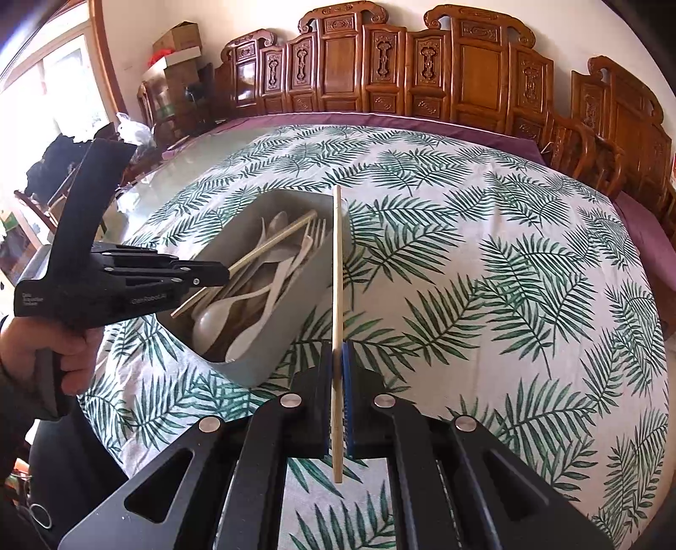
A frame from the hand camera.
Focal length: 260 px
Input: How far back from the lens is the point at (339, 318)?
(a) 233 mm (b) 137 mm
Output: (b)
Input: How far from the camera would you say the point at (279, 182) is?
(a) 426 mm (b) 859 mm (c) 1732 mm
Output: (a)
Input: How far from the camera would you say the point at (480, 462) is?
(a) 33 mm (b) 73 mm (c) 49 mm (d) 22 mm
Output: (c)
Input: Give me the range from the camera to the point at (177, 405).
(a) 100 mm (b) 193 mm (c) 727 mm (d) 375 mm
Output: (b)
